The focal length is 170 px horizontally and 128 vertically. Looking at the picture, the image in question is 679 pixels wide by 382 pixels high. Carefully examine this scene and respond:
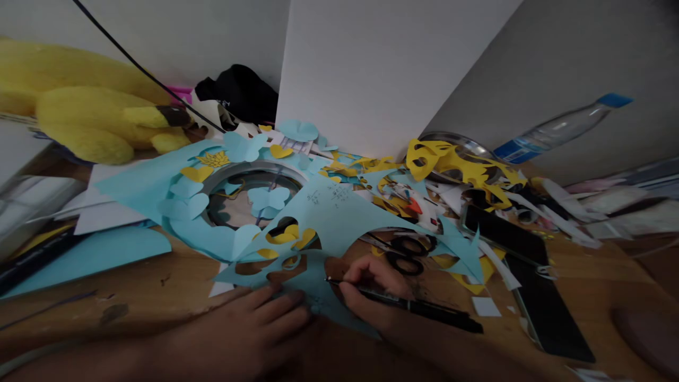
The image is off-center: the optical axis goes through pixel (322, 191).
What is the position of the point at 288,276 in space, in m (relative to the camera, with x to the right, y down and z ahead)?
(-0.042, 0.141, 0.209)

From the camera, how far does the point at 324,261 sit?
0.223 metres

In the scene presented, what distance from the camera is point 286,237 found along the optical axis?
19.2 cm

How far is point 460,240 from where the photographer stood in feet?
0.884

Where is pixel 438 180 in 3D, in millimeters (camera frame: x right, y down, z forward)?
(248, -30, 359)

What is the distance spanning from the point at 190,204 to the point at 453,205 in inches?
16.42

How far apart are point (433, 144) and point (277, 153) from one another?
0.302 m

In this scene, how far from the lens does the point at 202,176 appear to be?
0.202 metres

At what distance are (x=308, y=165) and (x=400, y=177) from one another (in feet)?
0.647

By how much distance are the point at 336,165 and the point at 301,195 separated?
0.144 m

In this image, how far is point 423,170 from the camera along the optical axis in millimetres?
310

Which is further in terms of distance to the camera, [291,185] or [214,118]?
[214,118]

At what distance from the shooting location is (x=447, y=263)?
0.253 meters

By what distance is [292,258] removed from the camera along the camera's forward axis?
0.220m

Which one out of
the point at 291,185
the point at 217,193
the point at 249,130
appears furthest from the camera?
the point at 249,130

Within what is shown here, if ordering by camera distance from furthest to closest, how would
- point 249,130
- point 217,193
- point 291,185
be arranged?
point 249,130 > point 291,185 > point 217,193

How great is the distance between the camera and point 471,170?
0.303 m

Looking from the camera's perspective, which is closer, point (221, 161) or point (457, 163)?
point (221, 161)

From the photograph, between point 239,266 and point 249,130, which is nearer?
point 239,266

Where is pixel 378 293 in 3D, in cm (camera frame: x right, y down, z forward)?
(5.4, 12.8, 15.9)

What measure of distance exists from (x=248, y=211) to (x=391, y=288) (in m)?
0.194

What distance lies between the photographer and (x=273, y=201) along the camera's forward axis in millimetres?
227

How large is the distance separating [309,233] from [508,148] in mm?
479
